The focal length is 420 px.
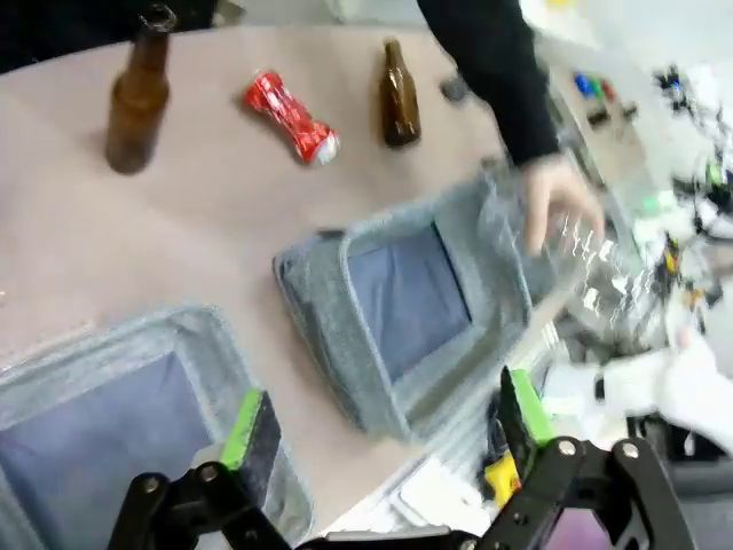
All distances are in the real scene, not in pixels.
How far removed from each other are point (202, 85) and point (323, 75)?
0.18m

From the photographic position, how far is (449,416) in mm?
415

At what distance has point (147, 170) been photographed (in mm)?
370

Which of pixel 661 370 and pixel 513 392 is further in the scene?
pixel 661 370

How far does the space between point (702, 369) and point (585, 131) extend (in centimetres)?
131.1

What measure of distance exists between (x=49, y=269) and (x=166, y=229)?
0.12m

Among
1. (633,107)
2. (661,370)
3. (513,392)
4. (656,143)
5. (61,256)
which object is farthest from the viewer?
(656,143)

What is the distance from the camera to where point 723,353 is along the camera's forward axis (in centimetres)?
211.7

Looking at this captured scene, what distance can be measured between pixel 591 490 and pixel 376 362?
0.27 metres

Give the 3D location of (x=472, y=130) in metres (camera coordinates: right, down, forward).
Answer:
(0.192, -0.276, 0.710)

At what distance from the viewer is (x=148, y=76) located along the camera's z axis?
0.812 feet

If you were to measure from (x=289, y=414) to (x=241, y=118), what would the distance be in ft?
1.10

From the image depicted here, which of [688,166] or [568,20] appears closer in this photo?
[568,20]

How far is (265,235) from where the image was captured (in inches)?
17.07

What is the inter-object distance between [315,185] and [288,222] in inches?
2.55

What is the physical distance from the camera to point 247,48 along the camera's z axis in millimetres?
470

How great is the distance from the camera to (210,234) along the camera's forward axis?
39.8 centimetres

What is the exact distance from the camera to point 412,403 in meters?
0.47

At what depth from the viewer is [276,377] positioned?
406 mm

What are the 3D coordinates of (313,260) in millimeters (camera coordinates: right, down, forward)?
(-49, -19, 375)

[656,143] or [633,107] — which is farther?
[656,143]

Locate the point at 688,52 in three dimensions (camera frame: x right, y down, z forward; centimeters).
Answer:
(233.1, -166.1, 201.1)

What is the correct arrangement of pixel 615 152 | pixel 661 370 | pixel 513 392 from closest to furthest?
pixel 513 392 → pixel 661 370 → pixel 615 152
